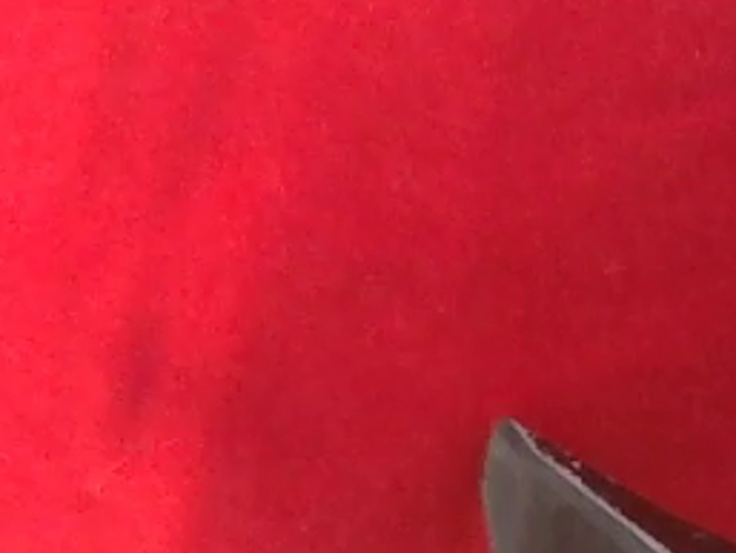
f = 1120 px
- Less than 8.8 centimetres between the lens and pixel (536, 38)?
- No
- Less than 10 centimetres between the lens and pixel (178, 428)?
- No
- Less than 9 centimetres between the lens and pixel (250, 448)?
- No
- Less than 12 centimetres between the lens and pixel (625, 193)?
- No
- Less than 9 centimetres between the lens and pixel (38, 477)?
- No
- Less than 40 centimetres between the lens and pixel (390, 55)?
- Yes
